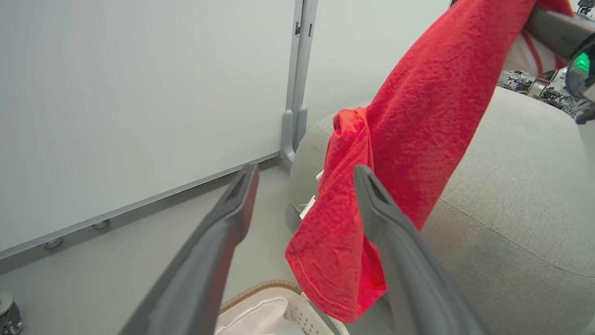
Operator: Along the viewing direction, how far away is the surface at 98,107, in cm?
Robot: The surface at 98,107 sits about 44.2 centimeters away.
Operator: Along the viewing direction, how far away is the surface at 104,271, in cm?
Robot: The surface at 104,271 sits about 52.4 centimeters away.
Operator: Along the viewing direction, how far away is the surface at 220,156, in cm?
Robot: The surface at 220,156 sits about 70.6 centimeters away.
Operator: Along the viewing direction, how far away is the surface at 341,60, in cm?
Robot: The surface at 341,60 sits about 84.1 centimeters away.
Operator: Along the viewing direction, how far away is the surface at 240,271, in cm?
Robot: The surface at 240,271 sits about 56.9 centimeters away.
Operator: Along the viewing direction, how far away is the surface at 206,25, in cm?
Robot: The surface at 206,25 sits about 49.7 centimeters away.
